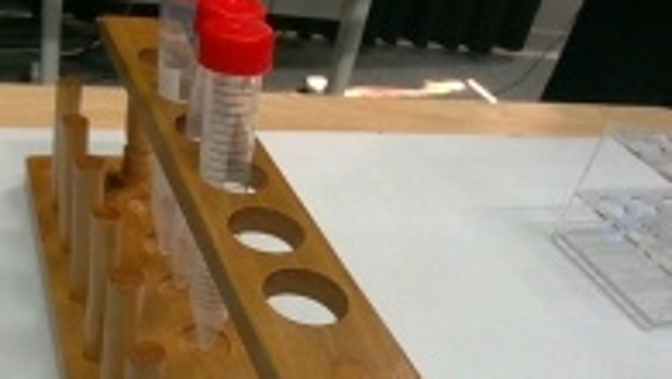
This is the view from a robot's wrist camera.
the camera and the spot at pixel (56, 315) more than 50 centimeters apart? No
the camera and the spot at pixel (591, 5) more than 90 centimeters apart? Yes
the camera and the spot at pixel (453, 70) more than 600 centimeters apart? No
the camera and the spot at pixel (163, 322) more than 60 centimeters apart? No
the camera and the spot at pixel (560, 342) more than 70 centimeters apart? No
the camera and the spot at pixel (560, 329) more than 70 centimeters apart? No
